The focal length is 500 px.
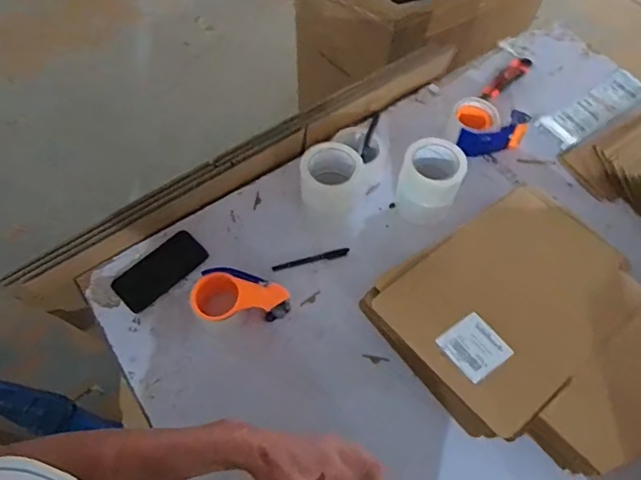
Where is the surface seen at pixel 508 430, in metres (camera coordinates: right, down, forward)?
(0.250, 0.254, 0.671)

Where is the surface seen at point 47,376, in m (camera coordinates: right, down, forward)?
(-0.983, 0.491, 1.815)

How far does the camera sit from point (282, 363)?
83.7cm

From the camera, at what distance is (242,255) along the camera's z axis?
926mm

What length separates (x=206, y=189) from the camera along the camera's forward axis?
951mm

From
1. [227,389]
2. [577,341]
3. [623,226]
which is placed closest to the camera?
[577,341]

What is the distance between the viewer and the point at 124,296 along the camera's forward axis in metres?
0.885

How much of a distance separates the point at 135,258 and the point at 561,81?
1002 mm

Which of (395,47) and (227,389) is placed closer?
(227,389)

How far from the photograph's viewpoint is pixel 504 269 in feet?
2.626

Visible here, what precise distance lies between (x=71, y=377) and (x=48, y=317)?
245mm

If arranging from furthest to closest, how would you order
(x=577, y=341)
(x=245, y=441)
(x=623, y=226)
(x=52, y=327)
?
1. (x=52, y=327)
2. (x=623, y=226)
3. (x=577, y=341)
4. (x=245, y=441)

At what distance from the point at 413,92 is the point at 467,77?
13.6 centimetres

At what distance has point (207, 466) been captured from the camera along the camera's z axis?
0.489m

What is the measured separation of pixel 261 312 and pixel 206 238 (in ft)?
0.637

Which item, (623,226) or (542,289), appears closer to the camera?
(542,289)

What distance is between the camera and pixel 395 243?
0.941 m

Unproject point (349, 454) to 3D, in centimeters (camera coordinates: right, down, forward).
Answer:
(3.3, 24.4, 57.1)

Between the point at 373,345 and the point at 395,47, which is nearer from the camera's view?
the point at 373,345

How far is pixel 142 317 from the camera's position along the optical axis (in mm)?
868

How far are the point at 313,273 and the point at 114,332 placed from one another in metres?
0.353

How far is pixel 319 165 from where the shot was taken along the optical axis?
878 mm

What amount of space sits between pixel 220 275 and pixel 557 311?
527 millimetres
